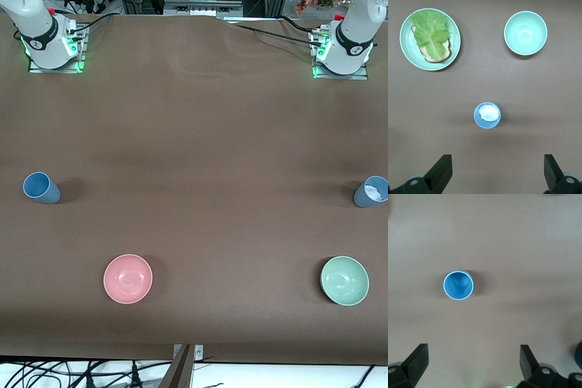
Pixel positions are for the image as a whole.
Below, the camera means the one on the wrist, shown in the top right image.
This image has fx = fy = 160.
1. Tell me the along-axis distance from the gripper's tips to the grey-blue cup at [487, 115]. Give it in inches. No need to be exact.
About 16 inches along the axis.
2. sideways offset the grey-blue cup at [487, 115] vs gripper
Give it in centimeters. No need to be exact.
7 centimeters to the left to line up with the grey-blue cup at [487, 115].
